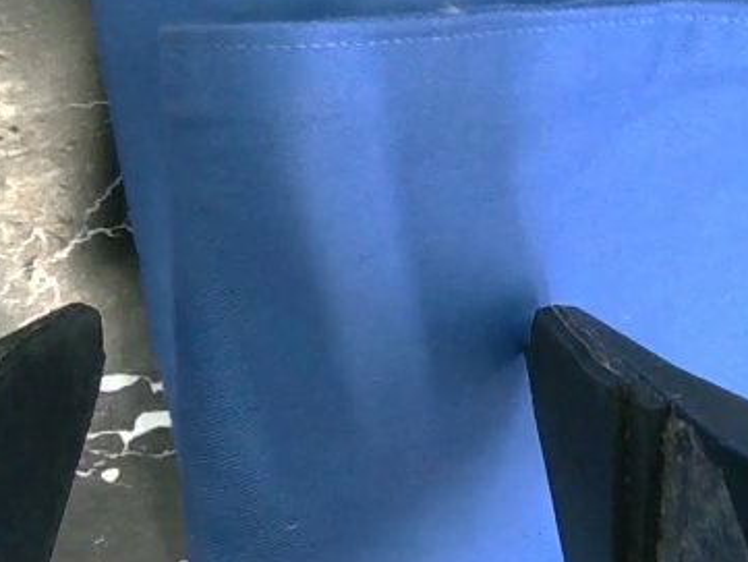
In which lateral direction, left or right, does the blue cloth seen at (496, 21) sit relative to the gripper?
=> Right.
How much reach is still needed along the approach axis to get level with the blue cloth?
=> Approx. 0.026 m.
